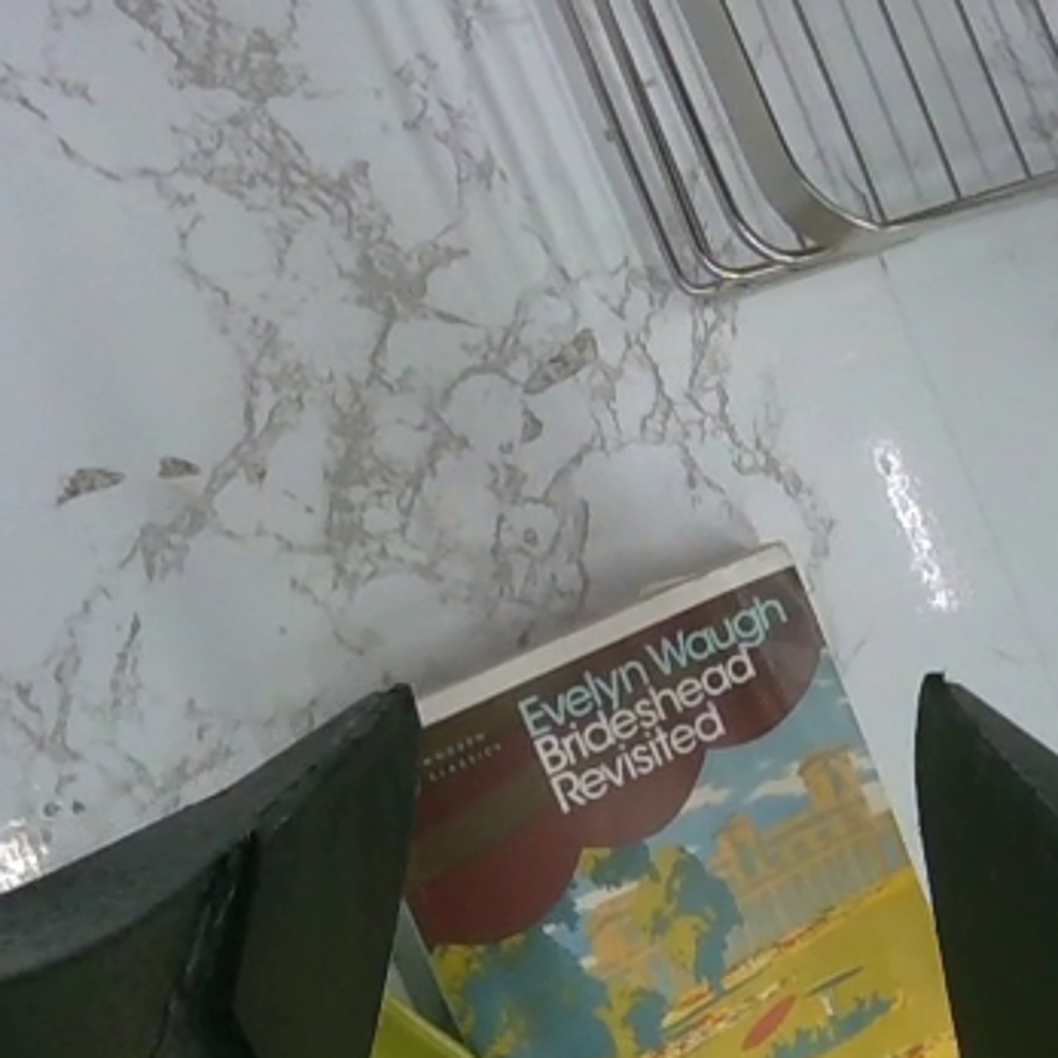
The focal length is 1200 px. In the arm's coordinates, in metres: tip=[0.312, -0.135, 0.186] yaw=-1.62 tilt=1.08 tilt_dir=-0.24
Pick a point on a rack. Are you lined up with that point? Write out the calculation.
Rack: at (852, 41)
Going straight down, the gripper lands at: (457, 743)
Offset right in the picture ≈ 0.125 m
Offset up in the picture ≈ 0.226 m
Picture right, in the arm's axes = (cos(yaw), sin(yaw)) = (cos(-1.62), sin(-1.62)) = (-0.049, -0.999)
Picture up, in the arm's axes = (-sin(yaw), cos(yaw)) = (0.999, -0.049)
Move = offset right × picture right + offset up × picture up = 0.125 × (-0.049, -0.999) + 0.226 × (0.999, -0.049) = (0.220, -0.136) m
Target = tip + move = (0.312, -0.135) + (0.220, -0.136) = (0.532, -0.271) m
Distance to move = √(0.220² + (-0.136)²) = 0.259 m
Lined up (within 0.02 m)? 0.259 ≥ 0.02, so no
